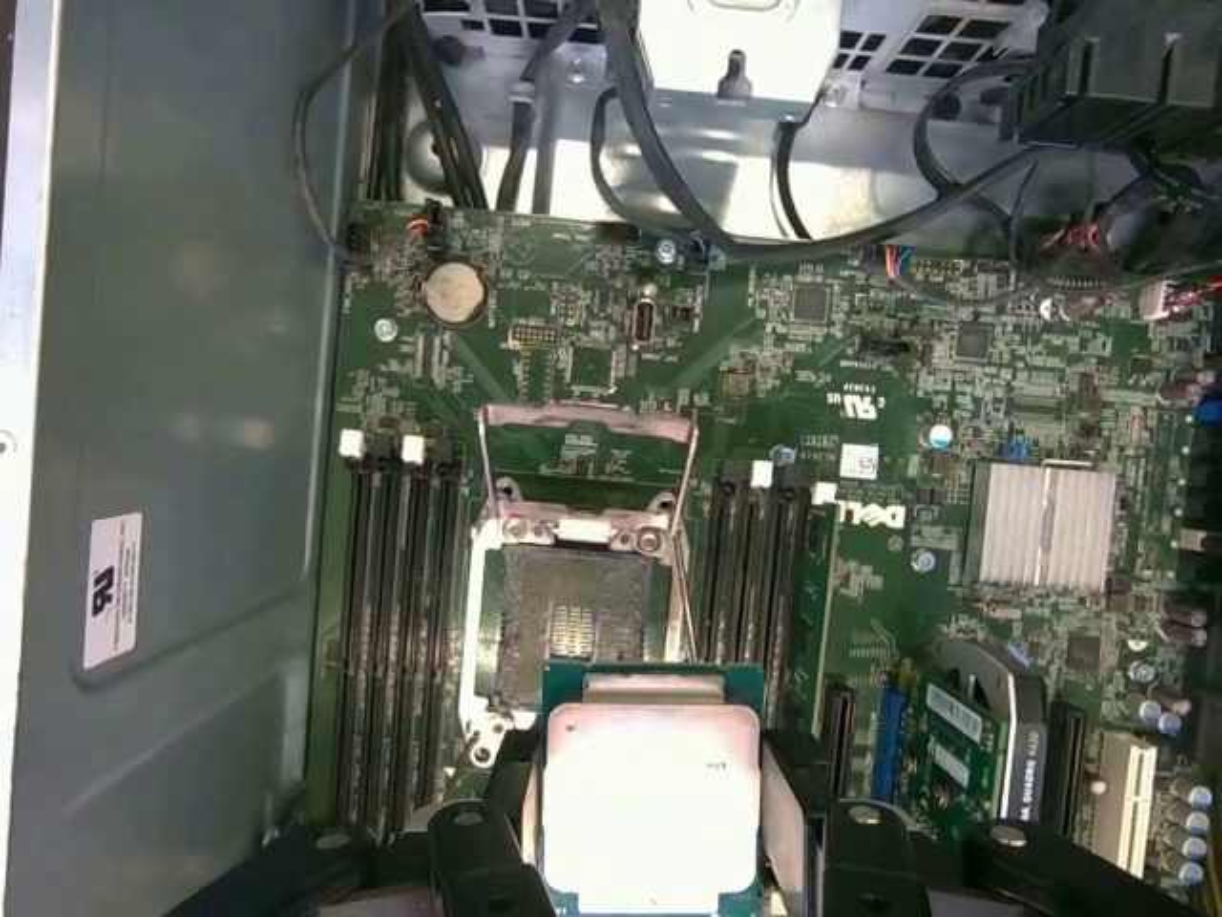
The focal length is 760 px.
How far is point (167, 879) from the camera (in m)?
0.189
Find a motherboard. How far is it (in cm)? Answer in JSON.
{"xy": [884, 495], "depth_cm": 26.7}
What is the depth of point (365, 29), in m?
0.260
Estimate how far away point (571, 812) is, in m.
0.148
